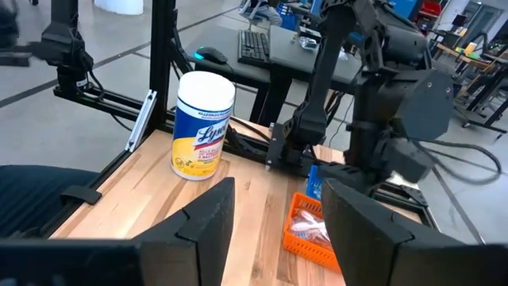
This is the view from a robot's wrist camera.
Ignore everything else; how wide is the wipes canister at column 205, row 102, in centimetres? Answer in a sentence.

Side to side, the width of the wipes canister at column 205, row 102 is about 9.8 cm.

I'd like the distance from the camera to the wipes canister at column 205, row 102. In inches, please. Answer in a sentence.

The z-distance from the camera to the wipes canister at column 205, row 102 is 18.0 in.

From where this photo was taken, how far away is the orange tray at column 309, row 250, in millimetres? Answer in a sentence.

The orange tray at column 309, row 250 lies at roughly 456 mm from the camera.

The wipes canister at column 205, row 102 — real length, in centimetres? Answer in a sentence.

The estimate for the length of the wipes canister at column 205, row 102 is 22.5 cm.

